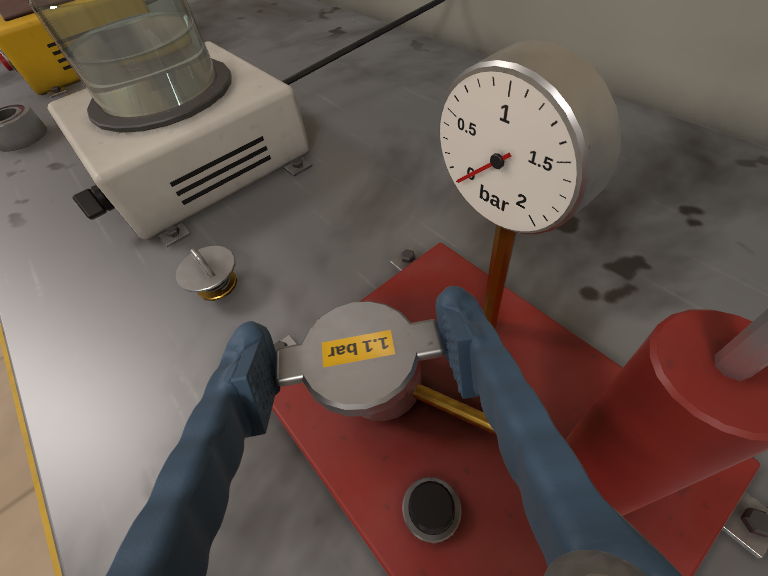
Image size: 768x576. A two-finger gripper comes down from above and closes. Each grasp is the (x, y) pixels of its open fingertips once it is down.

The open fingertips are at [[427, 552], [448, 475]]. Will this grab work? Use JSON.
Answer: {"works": true}

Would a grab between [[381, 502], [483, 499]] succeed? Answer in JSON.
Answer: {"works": true}

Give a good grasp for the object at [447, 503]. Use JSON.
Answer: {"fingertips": [[392, 509], [473, 510]]}

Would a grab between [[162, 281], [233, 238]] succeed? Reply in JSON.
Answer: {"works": false, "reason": "slips"}

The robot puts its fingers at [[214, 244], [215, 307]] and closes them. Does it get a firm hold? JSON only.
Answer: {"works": true}

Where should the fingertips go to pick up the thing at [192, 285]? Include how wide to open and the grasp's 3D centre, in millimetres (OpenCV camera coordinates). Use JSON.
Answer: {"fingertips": [[171, 297], [246, 254]], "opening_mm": 75, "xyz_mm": [-160, -12, 366]}

